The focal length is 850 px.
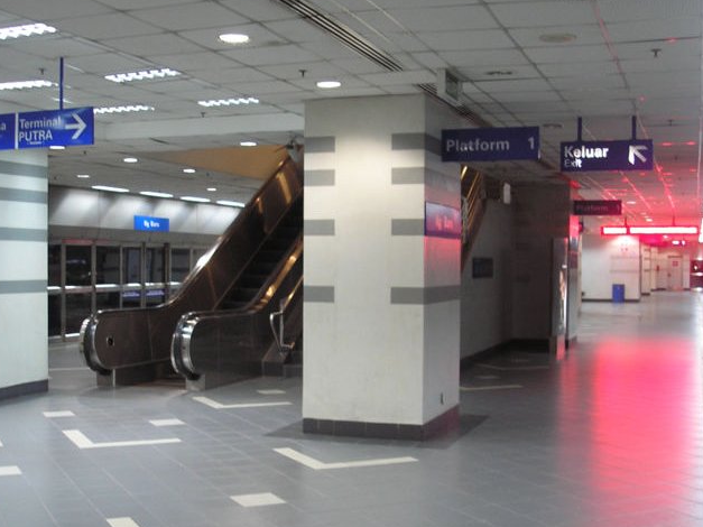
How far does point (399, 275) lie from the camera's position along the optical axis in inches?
345

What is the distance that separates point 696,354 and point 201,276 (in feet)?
32.9

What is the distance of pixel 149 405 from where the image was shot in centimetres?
1088

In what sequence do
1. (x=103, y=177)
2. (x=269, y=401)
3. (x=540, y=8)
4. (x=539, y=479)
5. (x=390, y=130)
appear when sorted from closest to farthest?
1. (x=540, y=8)
2. (x=539, y=479)
3. (x=390, y=130)
4. (x=269, y=401)
5. (x=103, y=177)

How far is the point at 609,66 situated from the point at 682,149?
19.7 ft

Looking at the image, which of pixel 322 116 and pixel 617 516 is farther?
pixel 322 116

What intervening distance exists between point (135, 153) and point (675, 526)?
1001cm

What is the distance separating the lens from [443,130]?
9.20 m

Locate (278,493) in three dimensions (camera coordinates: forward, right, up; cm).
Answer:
(664, -57, -180)

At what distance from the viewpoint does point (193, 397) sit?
1159 centimetres

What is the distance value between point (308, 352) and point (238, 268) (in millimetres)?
7355

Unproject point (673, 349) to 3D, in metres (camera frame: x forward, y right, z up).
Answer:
(18.47, 6.84, -1.83)

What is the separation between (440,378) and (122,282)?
14526 mm

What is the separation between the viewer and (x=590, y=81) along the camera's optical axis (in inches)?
324

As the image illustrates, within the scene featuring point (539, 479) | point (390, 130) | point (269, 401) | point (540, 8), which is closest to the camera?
point (540, 8)

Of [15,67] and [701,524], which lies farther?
[15,67]

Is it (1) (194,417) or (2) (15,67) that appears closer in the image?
(2) (15,67)

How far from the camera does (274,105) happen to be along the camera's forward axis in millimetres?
9830

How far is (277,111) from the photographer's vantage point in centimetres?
1028

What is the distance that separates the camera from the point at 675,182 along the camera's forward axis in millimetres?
18380

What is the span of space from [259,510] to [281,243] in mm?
11074

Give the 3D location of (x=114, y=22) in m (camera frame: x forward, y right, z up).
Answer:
(6.21, -1.75, 1.77)

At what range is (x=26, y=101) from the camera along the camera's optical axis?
382 inches
